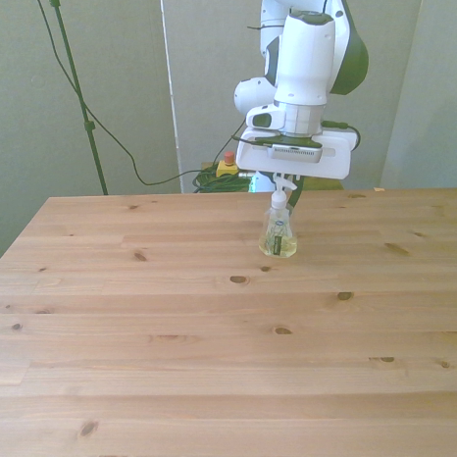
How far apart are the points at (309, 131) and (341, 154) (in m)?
0.074
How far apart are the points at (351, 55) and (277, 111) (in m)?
0.168
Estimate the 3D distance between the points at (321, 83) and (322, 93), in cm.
1.7
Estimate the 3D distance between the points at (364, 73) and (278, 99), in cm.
17.7
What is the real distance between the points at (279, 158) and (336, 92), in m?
0.165
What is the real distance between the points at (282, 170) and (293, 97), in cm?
13.0
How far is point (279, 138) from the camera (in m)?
0.661
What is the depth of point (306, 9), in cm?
77.1
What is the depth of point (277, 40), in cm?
65.1
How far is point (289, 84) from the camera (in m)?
0.604
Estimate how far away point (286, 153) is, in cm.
67.0
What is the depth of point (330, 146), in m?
0.654
